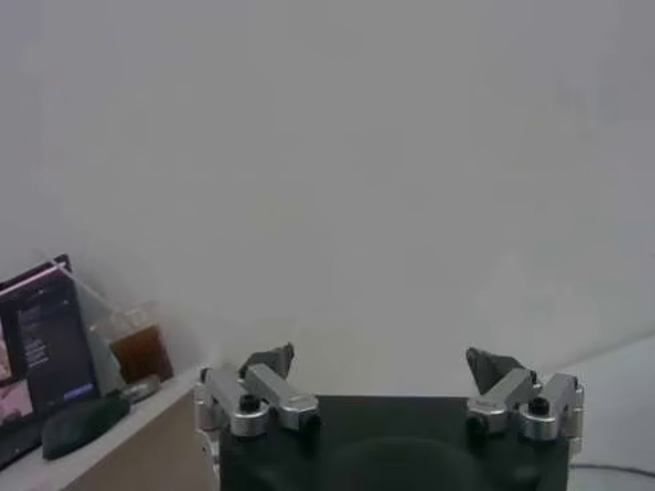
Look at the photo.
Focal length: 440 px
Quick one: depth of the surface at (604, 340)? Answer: 23.5 inches.
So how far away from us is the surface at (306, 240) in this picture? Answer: 26.7 inches.
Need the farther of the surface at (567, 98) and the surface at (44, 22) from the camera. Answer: The surface at (44, 22).
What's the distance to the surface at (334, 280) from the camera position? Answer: 26.5 inches.
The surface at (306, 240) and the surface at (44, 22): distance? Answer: 21.5 inches.
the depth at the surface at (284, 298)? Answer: 27.3 inches.
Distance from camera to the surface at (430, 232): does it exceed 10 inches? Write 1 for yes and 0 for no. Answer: 1
